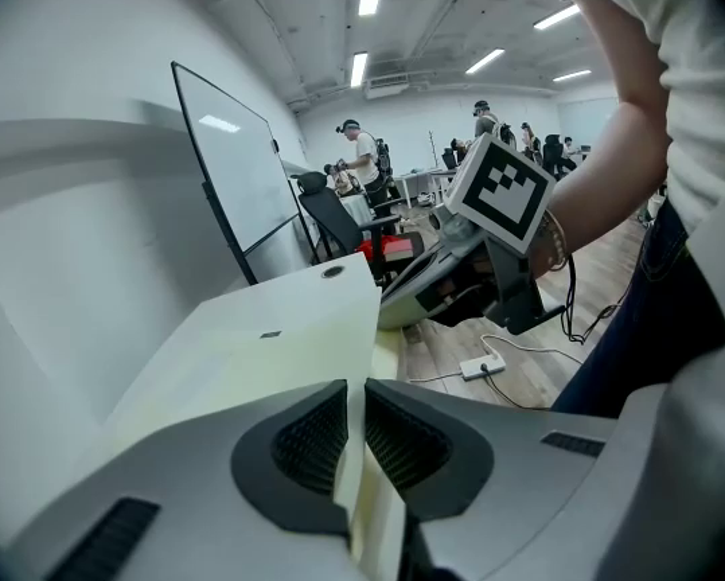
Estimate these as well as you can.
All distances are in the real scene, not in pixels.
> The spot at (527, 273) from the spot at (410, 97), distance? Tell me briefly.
Straight line: 227.7 inches.
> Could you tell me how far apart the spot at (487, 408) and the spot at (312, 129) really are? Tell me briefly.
Straight line: 212.2 inches.
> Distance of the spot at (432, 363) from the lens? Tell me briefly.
Roughly 40.9 inches from the viewpoint.
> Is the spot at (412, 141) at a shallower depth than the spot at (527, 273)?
No.
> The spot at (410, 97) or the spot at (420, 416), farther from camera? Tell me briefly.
The spot at (410, 97).
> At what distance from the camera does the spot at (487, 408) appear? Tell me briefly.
2.7 inches.
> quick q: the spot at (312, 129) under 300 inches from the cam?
Yes.
